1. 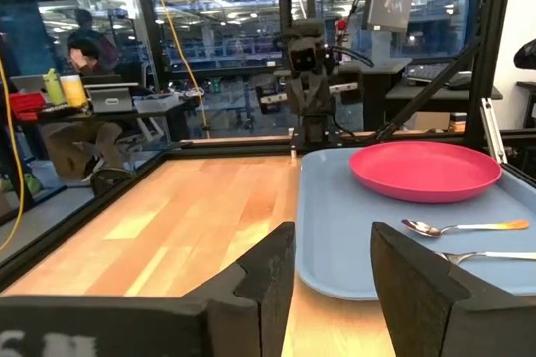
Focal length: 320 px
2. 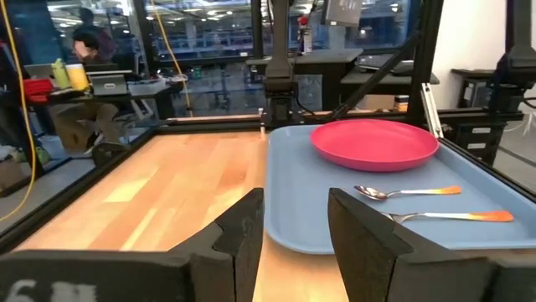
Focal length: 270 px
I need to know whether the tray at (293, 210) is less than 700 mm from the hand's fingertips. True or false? True.
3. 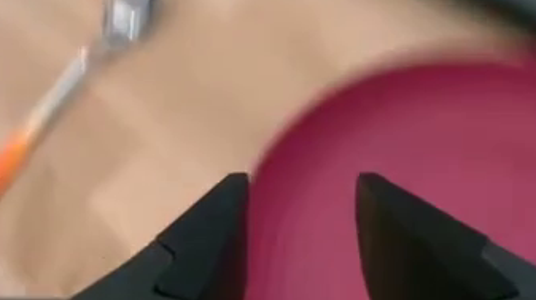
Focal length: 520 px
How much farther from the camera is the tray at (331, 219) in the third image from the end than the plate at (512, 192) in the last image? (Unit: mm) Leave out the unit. 207
